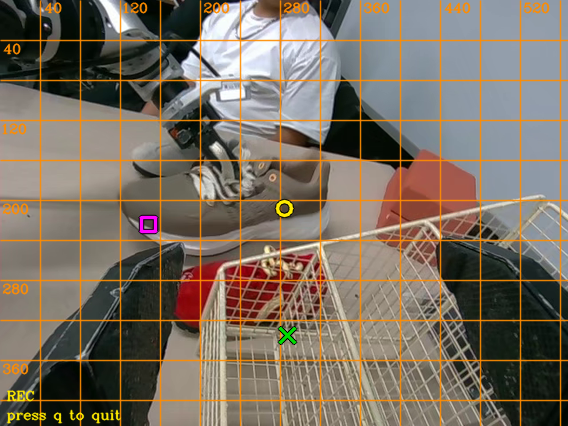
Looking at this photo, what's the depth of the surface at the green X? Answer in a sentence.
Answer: The camera is 0.311 m from the surface at the green X.
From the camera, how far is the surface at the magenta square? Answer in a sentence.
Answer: That's 0.345 m.
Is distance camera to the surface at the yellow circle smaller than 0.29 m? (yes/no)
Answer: No
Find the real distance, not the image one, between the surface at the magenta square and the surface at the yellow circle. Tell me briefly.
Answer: Somewhere around 0.144 m.
